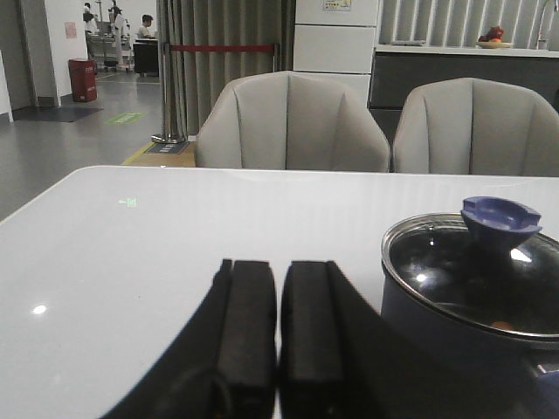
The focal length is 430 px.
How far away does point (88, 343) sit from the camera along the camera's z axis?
1.268ft

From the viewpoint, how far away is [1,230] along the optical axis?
1.836 feet

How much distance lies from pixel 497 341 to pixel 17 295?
44.5cm

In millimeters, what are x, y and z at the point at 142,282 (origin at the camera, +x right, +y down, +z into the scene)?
(-152, 100, 481)

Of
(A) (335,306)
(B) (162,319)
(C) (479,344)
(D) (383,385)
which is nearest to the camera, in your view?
(D) (383,385)

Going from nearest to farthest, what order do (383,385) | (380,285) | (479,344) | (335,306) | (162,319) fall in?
(383,385), (335,306), (479,344), (162,319), (380,285)

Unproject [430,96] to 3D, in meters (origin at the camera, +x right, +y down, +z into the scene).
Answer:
(0.389, -0.247, 1.119)

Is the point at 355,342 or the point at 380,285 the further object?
the point at 380,285

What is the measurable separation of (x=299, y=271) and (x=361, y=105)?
1.033 meters

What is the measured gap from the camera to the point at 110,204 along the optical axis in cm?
66.0

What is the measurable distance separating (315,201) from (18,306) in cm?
44.5

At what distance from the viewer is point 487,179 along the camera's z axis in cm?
85.5

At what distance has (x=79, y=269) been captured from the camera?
500mm

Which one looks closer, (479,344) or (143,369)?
(479,344)

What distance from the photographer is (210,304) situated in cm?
9.2

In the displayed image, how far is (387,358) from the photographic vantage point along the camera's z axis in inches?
2.84

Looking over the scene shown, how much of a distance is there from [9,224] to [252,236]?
320 millimetres

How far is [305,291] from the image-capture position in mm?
98

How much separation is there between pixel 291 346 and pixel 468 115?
118.7 centimetres

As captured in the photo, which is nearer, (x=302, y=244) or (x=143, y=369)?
(x=143, y=369)

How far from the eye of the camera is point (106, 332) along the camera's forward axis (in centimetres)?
40.1

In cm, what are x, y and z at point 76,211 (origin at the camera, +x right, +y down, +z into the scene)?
(-29.3, 2.8, 62.5)

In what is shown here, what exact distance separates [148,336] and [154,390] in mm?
362
